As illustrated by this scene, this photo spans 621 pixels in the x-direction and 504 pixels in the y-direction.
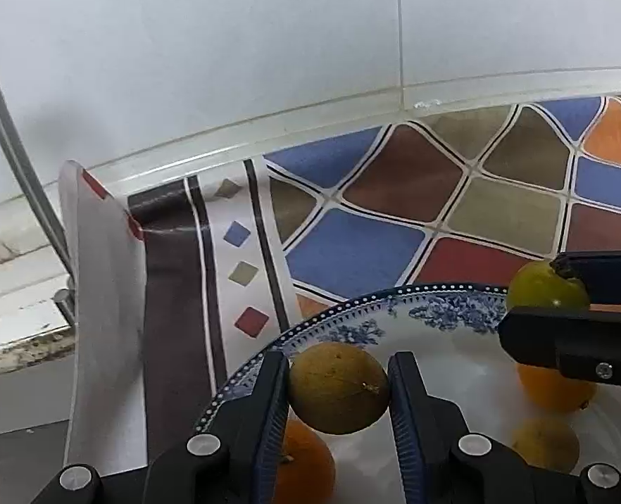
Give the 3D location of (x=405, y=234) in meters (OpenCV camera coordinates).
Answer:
(0.058, -0.011, 0.258)

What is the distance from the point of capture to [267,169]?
0.258 m

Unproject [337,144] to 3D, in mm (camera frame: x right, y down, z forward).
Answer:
(17, -68, 269)

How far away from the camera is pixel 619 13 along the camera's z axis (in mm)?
284

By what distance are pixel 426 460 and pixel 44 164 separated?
10.90 inches

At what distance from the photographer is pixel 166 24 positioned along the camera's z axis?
217mm

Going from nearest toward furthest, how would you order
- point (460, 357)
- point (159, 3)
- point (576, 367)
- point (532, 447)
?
point (576, 367), point (532, 447), point (460, 357), point (159, 3)

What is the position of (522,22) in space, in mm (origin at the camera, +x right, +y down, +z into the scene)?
(163, -182, 275)

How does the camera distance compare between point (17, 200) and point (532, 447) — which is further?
point (17, 200)

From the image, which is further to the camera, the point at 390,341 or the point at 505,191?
the point at 505,191

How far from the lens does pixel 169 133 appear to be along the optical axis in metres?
0.260

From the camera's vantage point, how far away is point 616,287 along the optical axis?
115 millimetres

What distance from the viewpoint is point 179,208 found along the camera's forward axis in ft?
0.854

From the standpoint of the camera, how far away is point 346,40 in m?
0.256

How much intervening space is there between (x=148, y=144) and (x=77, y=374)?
163 millimetres

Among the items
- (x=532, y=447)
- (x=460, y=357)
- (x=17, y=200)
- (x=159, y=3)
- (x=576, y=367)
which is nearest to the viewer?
(x=576, y=367)

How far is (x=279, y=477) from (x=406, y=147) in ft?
0.732

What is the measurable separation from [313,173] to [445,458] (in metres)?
0.218

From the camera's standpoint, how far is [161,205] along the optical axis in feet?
0.834

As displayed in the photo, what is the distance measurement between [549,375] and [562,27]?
30.1 centimetres

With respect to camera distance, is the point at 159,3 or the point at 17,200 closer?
the point at 159,3

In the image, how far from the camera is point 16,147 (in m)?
0.147

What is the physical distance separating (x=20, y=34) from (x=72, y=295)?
162 millimetres
